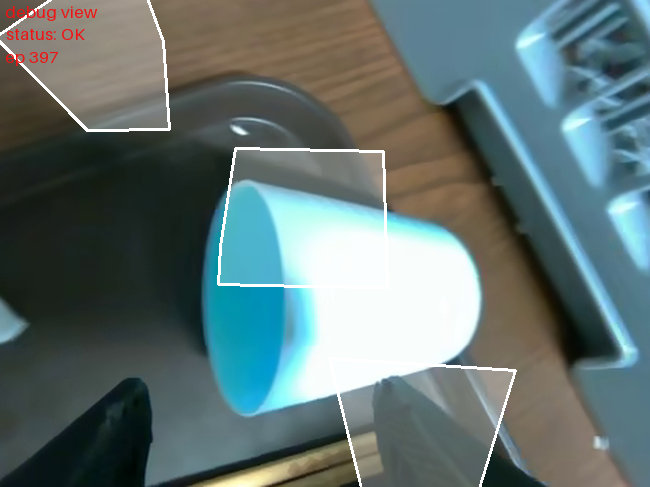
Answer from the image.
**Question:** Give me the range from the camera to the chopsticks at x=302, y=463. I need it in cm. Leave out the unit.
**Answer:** 18.4

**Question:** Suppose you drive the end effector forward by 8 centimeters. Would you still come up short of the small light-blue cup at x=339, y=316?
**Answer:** no

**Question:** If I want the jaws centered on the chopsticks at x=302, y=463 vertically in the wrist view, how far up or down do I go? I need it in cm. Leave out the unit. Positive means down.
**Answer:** 9.0

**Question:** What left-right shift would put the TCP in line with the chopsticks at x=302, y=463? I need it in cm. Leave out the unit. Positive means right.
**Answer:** 1.6

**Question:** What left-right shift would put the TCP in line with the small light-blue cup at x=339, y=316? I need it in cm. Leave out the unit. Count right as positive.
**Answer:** 2.2

